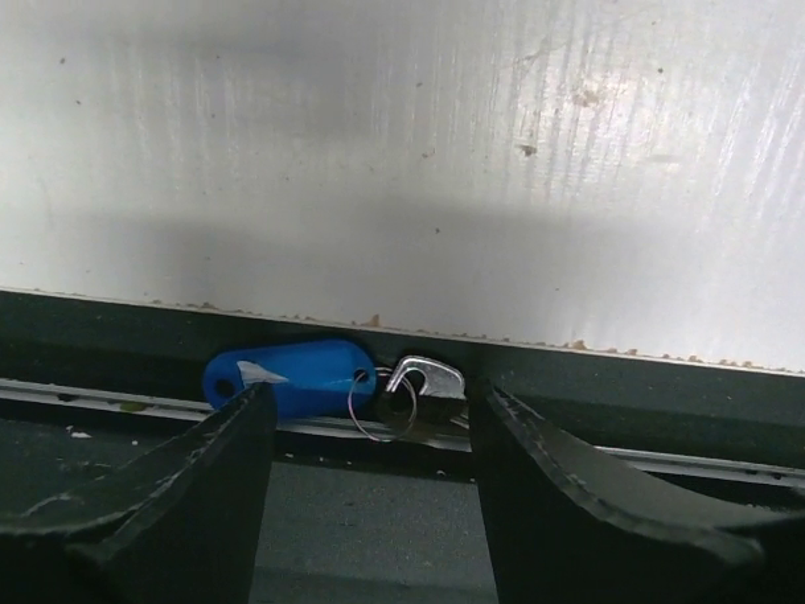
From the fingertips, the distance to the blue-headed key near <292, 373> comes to 2.3cm.
